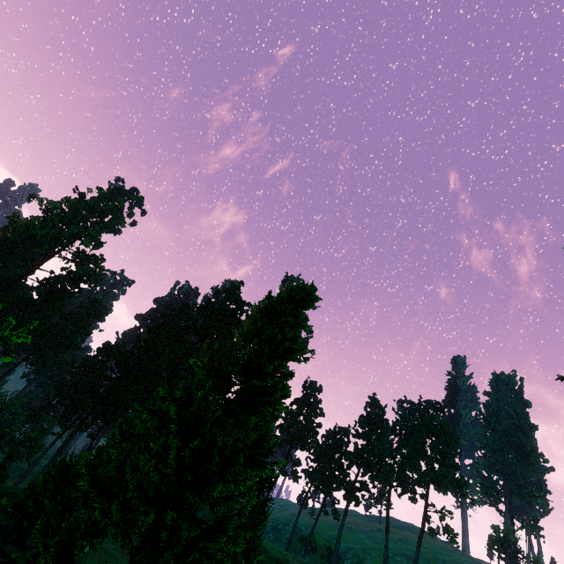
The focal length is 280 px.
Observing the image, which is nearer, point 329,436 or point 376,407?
point 376,407

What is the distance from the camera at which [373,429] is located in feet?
189

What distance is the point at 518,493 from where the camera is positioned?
226 ft

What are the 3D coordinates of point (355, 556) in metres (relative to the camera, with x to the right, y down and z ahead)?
(14.95, 55.79, 57.31)

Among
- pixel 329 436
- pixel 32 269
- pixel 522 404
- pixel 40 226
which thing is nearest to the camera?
pixel 40 226

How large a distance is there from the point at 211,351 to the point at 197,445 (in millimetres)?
4535

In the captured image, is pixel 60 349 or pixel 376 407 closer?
pixel 60 349

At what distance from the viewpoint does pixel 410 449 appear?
186 feet

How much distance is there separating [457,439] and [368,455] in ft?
60.6

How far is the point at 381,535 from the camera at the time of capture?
2768 inches

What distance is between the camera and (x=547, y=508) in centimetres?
7588

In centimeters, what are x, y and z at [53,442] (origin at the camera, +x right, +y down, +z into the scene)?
(-3251, 2287, 4009)

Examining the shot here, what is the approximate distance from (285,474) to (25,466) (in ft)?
164

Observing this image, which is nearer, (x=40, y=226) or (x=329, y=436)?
(x=40, y=226)

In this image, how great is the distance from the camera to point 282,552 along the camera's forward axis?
44.6 metres

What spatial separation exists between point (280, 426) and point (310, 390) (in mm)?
12566

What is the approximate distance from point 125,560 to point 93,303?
140 feet

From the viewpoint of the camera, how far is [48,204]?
5622 centimetres

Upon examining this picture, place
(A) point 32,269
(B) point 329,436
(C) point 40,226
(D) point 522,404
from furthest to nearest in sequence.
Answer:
(D) point 522,404, (B) point 329,436, (A) point 32,269, (C) point 40,226

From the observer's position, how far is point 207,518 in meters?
49.3

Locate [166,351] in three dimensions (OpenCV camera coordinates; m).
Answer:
(-20.51, 12.33, 50.28)

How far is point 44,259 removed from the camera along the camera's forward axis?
5647cm

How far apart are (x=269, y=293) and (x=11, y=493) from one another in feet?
96.8
